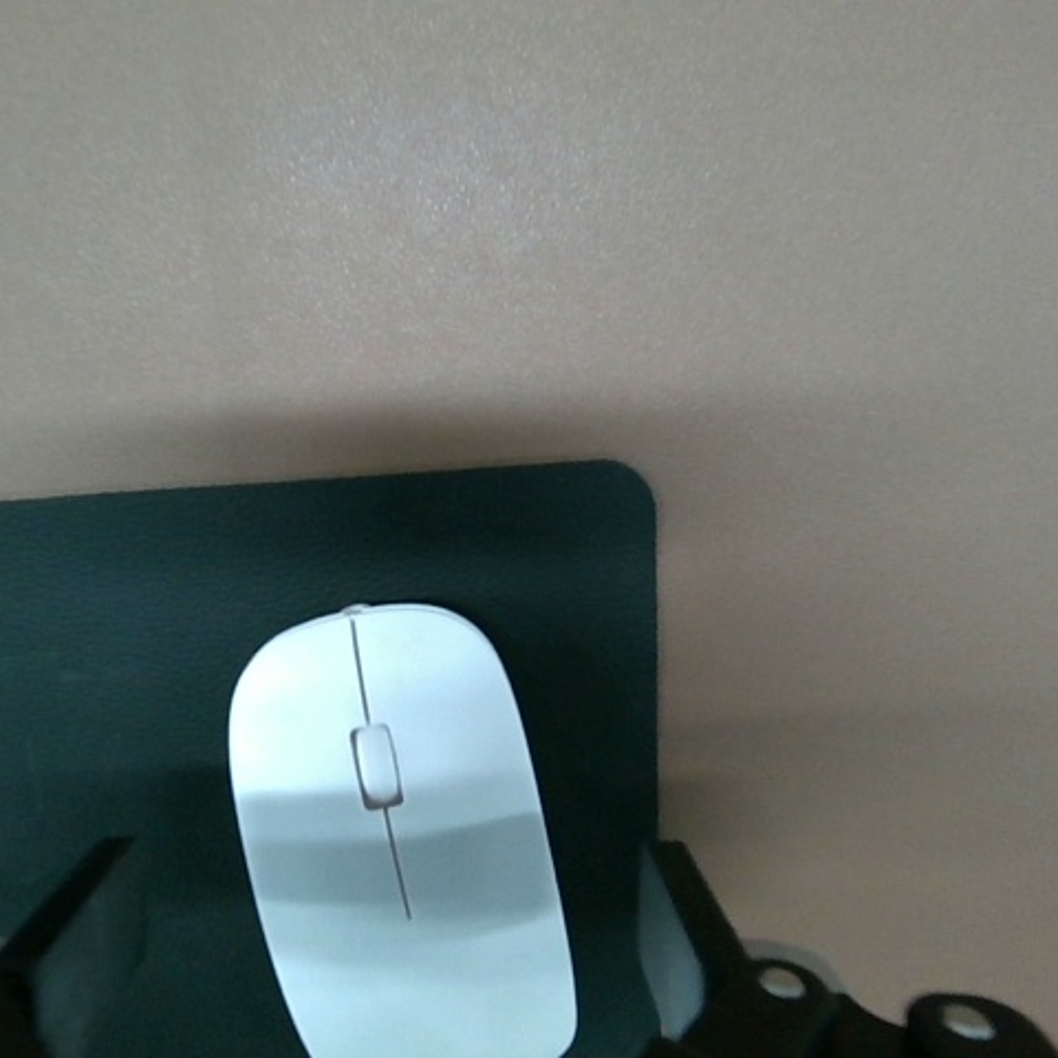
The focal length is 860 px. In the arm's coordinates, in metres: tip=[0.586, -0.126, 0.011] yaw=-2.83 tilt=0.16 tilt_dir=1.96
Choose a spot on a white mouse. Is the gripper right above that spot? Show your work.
White mouse: pixel (397, 838)
Spot straight below the gripper: (394, 861)
Error right in the image ≈ 0.002 m
Error up in the image ≈ 0.005 m
Image right, in the arm's axes = (cos(yaw), sin(yaw)) = (cos(-2.83), sin(-2.83)) = (-0.952, -0.307)
Image up, in the arm's axes = (-sin(yaw), cos(yaw)) = (0.307, -0.952)
Move = error right * image right + error up * image up = 0.002 * (-0.952, -0.307) + 0.005 * (0.307, -0.952) = (0.000, -0.005) m
Target = tip + move = (0.586, -0.126) + (0.000, -0.005) = (0.586, -0.131) m
Distance to move = sqrt(0.000^2 + (-0.005)^2) = 0.005 m
Lined up (within 0.02 m)? 0.005 < 0.02, so yes
